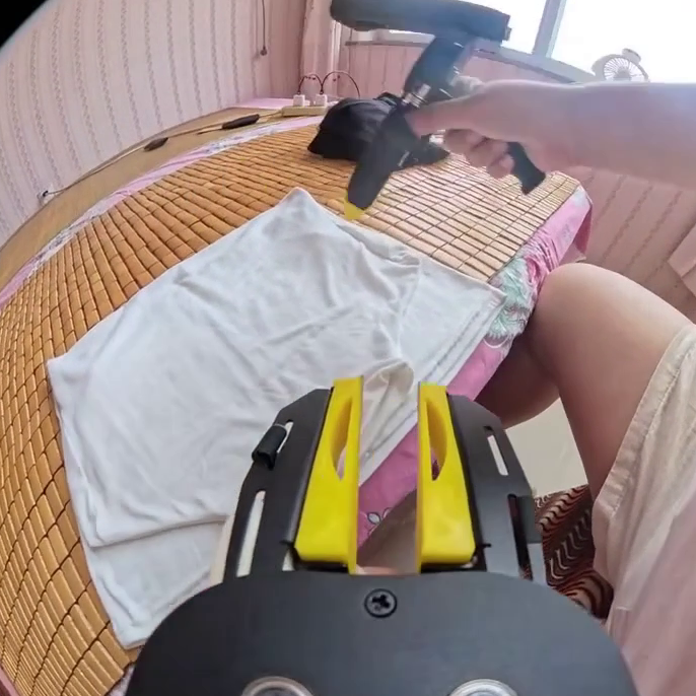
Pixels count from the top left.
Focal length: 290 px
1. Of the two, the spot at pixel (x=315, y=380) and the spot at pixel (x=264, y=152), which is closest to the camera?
the spot at pixel (x=315, y=380)
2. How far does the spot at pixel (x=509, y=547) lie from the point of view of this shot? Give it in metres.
0.050 meters
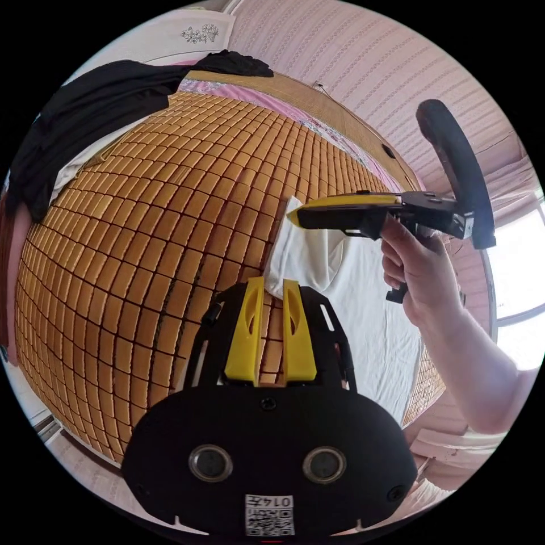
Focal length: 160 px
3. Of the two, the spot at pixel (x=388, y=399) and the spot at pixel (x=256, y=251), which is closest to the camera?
the spot at pixel (x=256, y=251)
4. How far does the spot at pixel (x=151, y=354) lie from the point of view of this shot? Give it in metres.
0.137 meters
